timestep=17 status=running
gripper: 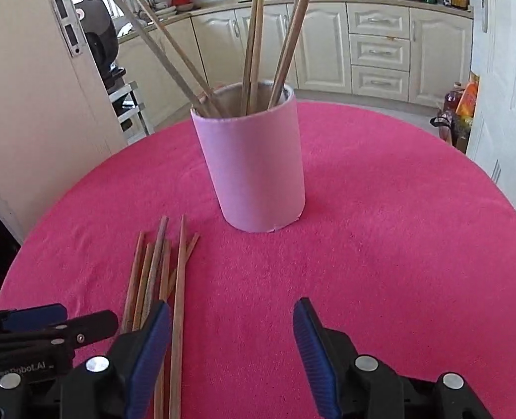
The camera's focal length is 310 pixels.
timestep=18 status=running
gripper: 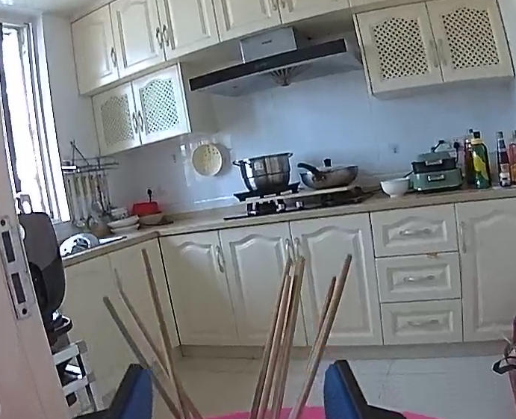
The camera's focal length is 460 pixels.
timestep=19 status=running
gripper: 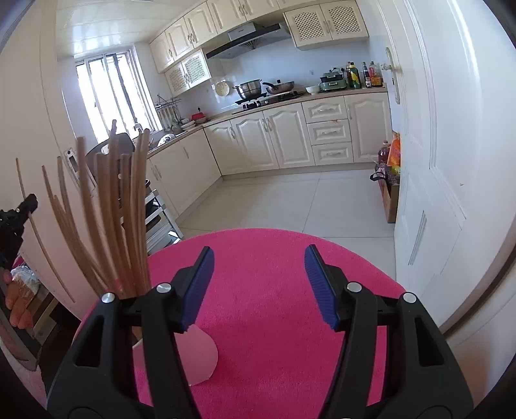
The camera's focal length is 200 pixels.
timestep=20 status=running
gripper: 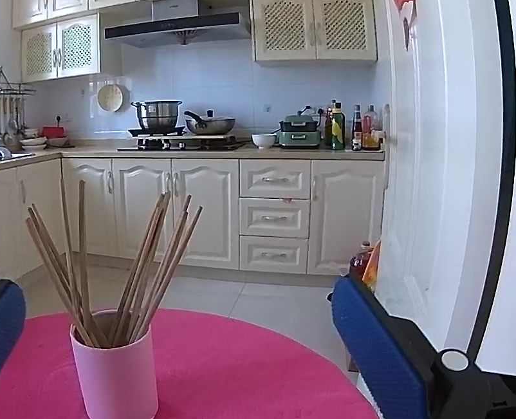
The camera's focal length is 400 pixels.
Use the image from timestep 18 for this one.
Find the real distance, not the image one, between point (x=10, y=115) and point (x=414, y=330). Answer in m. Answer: approx. 2.585 m
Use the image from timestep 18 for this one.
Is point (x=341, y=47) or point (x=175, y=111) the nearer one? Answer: point (x=341, y=47)
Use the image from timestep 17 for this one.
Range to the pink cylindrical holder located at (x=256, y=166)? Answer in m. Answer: approx. 0.218 m
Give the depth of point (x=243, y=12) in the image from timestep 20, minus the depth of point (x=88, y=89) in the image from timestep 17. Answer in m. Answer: 1.836 m
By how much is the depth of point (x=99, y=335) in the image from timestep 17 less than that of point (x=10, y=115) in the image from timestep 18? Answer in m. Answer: 2.336 m
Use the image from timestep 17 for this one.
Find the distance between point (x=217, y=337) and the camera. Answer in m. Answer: approx. 0.193 m
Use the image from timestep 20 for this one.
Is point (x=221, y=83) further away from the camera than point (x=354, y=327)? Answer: yes
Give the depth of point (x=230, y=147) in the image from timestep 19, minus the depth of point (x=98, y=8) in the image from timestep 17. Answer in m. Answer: 1.531 m
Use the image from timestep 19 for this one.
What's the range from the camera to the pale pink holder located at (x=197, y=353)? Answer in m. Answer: approx. 0.136 m
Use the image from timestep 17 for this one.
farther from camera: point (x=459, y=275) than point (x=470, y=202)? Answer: no
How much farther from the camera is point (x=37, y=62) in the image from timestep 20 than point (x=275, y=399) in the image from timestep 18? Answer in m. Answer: 2.172 m
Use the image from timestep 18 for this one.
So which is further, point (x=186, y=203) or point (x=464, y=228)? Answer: point (x=186, y=203)
